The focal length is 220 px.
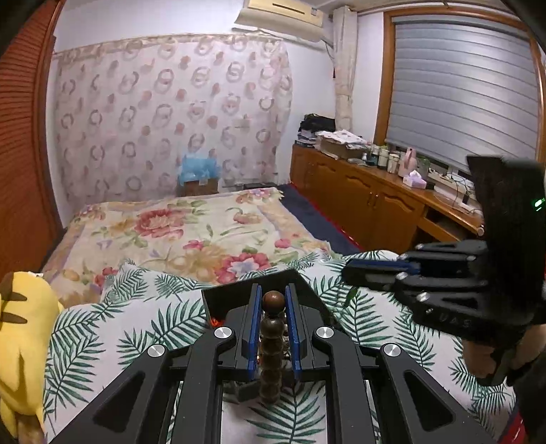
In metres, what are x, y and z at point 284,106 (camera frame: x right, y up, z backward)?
(0.109, 1.157, -1.969)

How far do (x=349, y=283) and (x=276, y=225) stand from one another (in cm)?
93.7

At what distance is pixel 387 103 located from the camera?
156.6 centimetres

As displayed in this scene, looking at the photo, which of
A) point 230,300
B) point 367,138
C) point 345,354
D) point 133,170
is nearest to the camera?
point 345,354

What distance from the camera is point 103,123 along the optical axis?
1311 millimetres

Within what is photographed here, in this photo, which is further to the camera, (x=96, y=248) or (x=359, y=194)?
(x=359, y=194)

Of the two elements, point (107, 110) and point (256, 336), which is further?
point (107, 110)

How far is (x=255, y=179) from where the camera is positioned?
7.179ft

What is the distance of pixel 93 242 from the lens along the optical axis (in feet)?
2.442

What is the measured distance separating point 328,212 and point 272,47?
1.699 metres

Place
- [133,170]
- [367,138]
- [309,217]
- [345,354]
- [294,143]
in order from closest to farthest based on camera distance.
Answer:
[345,354], [309,217], [133,170], [367,138], [294,143]

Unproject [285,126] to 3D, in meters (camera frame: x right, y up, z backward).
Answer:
(0.128, 0.988, -2.102)

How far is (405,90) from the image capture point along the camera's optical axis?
4.566 ft

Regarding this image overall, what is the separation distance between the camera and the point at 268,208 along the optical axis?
1.261m

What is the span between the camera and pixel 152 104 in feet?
4.814

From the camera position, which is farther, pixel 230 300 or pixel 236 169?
pixel 236 169

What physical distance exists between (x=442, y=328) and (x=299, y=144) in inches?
90.12

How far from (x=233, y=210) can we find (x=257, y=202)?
17.3 centimetres

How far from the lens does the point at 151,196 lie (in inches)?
71.24

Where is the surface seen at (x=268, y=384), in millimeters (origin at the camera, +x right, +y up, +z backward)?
(-3, -105, -114)

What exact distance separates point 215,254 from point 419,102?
6.175 ft

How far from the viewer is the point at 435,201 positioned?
105.7 cm

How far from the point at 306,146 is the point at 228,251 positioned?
5.315 feet
